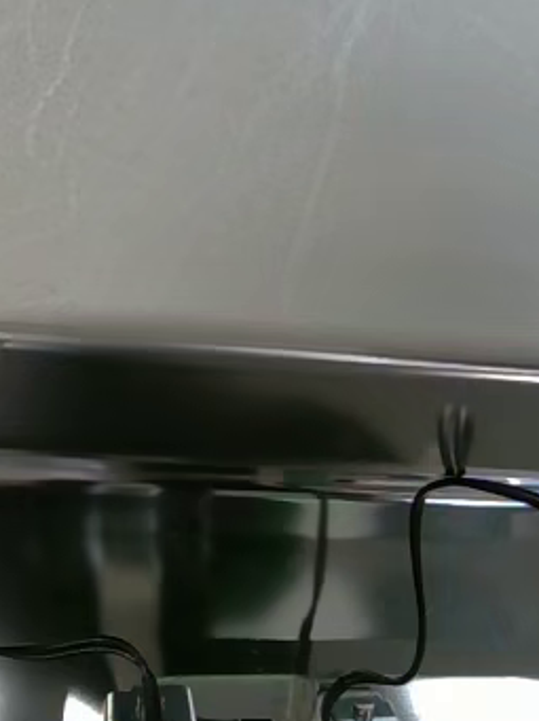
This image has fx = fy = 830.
Operator: Estimate the distance between the camera and the metal tray at (203,362). In cm, please. Say it as you would aloud.
Robot: eight centimetres
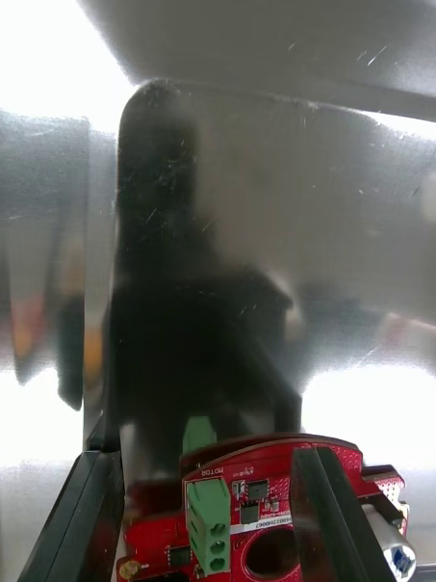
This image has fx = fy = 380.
Operator: Estimate the distance between the camera and the shiny tray floor at (278,178). In cm, please. Say it as you would aloud.
Robot: eight centimetres
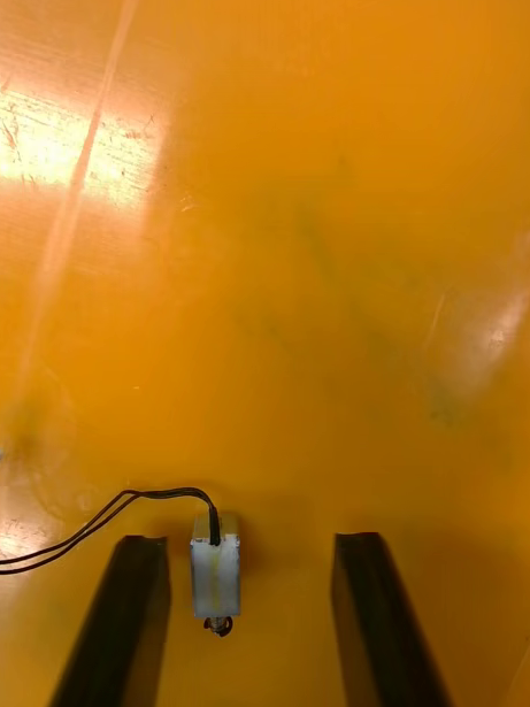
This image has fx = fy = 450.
Operator: Estimate the distance between the camera and the surface at (187,690). In cm, please. Say it as you would aloud.
Robot: twelve centimetres
